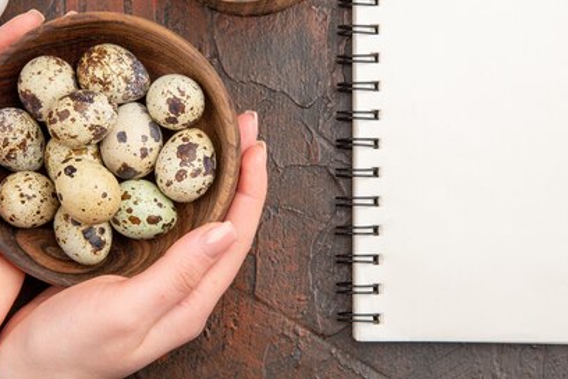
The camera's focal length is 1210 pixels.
> Tell me how far it is between the wooden bowl at (156,63) and the spiral notebook at (490,148). In mm, please. Just the number.
180
> Report the longest visible dimension of the speckled quail egg at (113,73). In mm, please. Just the number.
34
> For my lab report, what is the width of the speckled quail egg at (113,73) in mm? Just the number.
23
